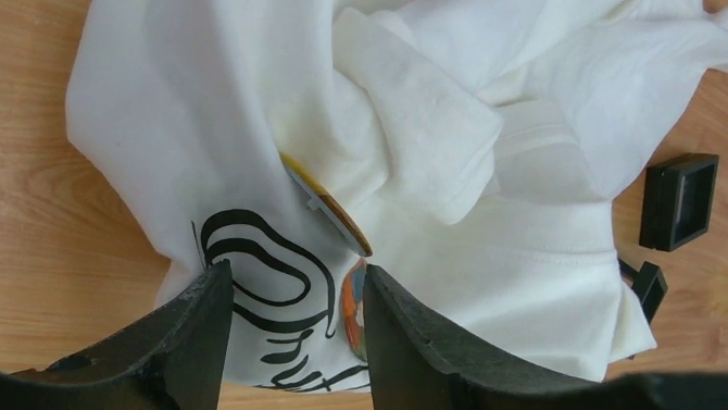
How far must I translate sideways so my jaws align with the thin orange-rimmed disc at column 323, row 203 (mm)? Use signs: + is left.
-8

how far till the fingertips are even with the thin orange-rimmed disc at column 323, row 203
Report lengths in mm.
13

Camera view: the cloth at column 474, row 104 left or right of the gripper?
right

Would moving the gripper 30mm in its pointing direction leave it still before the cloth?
yes

